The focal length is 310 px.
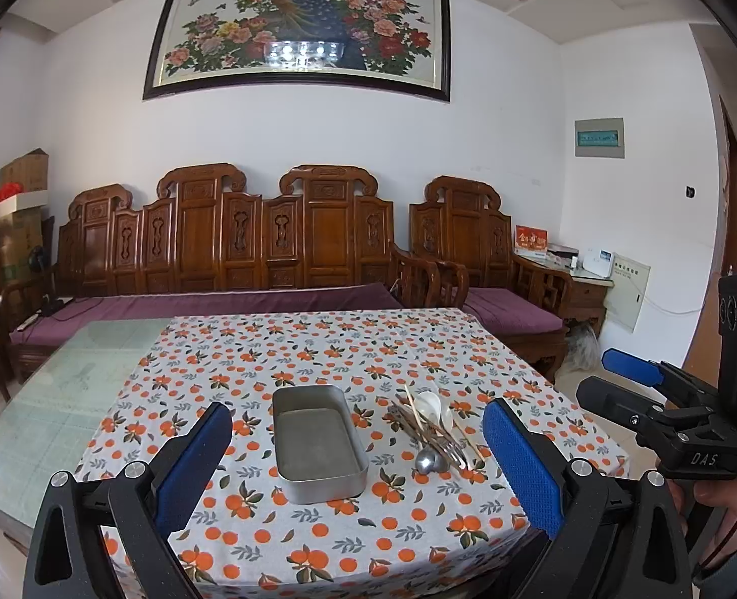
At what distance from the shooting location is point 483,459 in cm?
43.7

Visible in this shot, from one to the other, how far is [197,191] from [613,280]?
8.375ft

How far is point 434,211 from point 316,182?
69.0 centimetres

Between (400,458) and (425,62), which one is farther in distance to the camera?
(425,62)

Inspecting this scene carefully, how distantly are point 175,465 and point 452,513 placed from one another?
40.5cm

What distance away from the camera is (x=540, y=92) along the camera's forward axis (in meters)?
1.650

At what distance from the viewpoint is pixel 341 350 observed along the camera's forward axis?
768mm

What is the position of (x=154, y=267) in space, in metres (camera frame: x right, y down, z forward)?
(-1.163, -0.188, 1.396)

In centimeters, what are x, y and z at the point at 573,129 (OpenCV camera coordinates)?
(154.9, -130.2, 170.5)

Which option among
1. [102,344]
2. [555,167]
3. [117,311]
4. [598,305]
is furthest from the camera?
[555,167]

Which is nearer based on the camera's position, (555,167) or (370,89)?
(370,89)

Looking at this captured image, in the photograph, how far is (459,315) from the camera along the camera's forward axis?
1056 mm

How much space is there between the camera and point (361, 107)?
59.65 inches

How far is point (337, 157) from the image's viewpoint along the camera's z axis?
1.583 metres

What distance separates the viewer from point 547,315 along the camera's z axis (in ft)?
4.511

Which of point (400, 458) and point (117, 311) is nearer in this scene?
point (400, 458)

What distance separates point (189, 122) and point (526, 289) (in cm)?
217.9

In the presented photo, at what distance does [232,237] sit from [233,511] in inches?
56.44

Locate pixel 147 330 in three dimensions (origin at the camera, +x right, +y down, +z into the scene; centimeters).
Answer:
(-67.3, 8.6, 76.8)

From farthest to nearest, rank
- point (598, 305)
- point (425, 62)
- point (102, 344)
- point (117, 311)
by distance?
1. point (598, 305)
2. point (425, 62)
3. point (117, 311)
4. point (102, 344)

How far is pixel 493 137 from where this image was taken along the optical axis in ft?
5.626

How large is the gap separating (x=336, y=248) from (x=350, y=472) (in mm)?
1335

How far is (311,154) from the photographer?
1.546m
